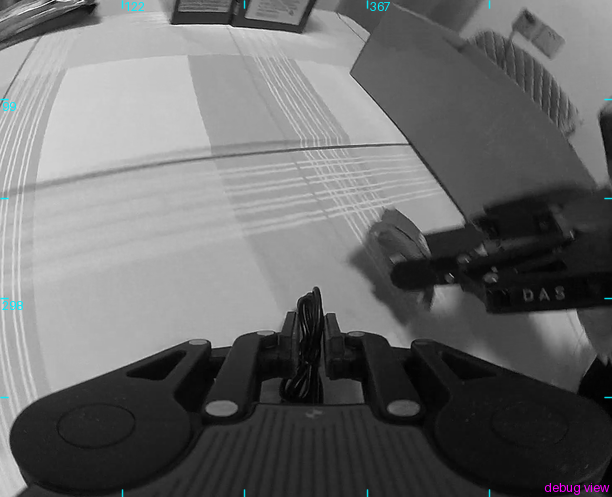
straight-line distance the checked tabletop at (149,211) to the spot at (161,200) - 1.3 centimetres
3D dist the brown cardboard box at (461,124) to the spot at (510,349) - 24.0 centimetres
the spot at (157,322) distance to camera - 15.7 centimetres
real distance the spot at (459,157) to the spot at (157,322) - 32.3 centimetres
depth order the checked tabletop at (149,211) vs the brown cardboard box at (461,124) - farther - The brown cardboard box
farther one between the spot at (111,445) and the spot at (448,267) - The spot at (448,267)
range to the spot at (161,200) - 19.7 centimetres
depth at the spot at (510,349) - 24.5 centimetres
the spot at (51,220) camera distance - 15.6 centimetres
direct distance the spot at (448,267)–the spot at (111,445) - 17.7 centimetres
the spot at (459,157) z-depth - 30.1 centimetres
